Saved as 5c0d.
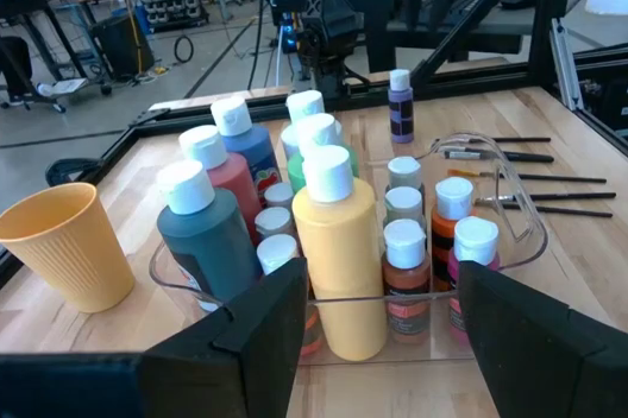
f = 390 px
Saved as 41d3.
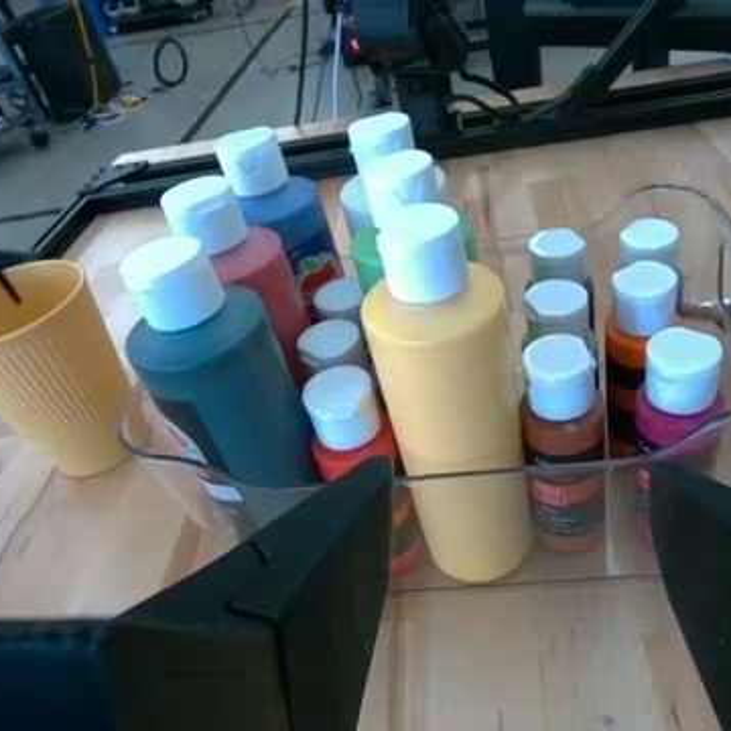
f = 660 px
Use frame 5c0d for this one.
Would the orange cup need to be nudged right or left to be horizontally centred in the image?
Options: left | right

right

